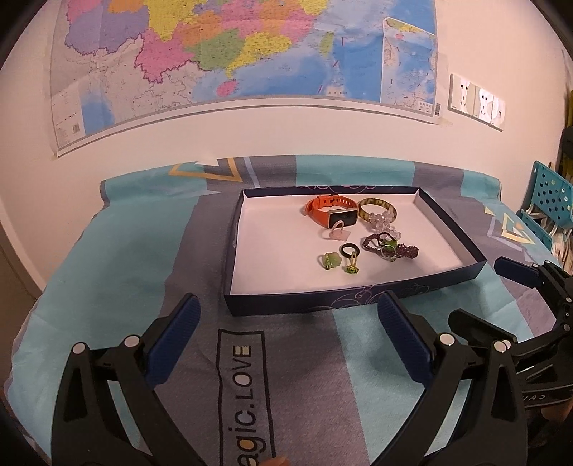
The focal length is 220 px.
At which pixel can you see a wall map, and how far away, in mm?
(232,53), 271 mm

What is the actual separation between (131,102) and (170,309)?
0.390m

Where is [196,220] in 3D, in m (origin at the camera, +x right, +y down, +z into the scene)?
(-0.132, -0.016, 0.296)

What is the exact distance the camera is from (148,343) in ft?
0.202

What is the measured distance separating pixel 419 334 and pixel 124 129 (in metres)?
0.520

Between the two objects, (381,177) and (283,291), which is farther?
(381,177)

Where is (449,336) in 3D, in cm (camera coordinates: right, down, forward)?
(6.4, 4.1, 6.2)

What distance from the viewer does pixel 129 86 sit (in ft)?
0.880

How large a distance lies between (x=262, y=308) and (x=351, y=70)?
0.392 meters

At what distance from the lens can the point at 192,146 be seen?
36.3 cm

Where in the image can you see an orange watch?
(331,209)

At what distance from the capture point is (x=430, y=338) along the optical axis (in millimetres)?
65

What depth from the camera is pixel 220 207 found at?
1.060 ft

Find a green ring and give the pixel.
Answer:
(329,261)

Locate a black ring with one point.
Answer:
(348,250)

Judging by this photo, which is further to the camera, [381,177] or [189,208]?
[381,177]

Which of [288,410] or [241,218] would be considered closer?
[288,410]

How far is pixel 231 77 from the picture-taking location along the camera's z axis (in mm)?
299

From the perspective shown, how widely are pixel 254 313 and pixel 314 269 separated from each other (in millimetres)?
81

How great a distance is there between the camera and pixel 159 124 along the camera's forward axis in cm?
32.9

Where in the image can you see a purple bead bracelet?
[404, 251]

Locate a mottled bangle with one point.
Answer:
(378, 207)

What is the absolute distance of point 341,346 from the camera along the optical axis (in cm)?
16.1
